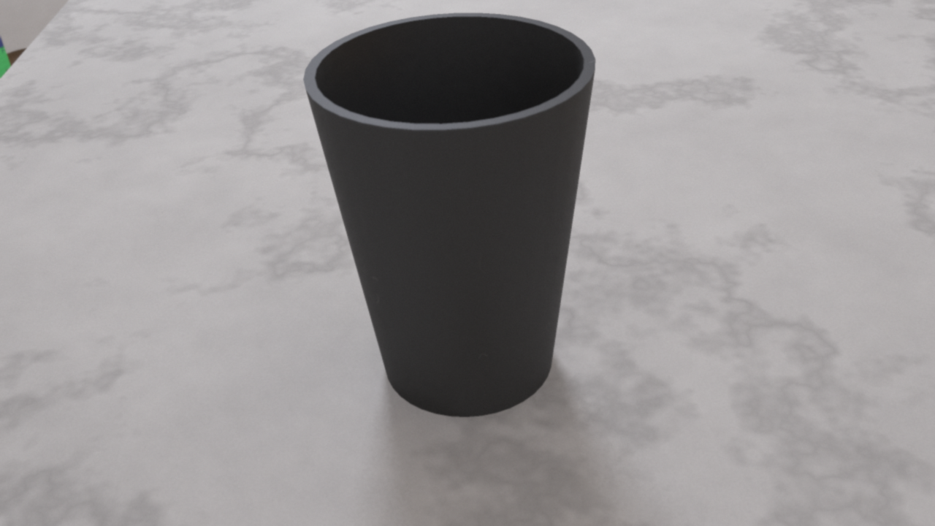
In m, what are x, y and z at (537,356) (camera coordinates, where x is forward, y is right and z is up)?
(0.285, 0.021, -0.027)

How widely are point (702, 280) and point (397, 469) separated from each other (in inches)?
5.25

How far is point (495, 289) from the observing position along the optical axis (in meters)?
0.257

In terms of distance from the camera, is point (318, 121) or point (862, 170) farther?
point (862, 170)

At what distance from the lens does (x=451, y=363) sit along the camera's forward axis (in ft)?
0.898

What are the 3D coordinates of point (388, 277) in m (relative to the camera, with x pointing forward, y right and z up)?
(0.260, -0.021, -0.004)

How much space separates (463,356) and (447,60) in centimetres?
8.9

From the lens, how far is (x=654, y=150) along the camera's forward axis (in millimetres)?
421

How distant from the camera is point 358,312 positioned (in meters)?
0.334

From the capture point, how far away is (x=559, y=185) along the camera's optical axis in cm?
24.9

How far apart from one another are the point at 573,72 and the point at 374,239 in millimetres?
71

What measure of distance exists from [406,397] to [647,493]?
3.07 inches

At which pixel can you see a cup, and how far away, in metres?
(457, 194), 0.234 metres

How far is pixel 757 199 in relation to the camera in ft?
1.254

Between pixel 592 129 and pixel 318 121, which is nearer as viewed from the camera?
pixel 318 121

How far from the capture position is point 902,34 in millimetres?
512

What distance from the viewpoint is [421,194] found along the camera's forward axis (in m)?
0.235

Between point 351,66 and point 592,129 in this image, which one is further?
point 592,129
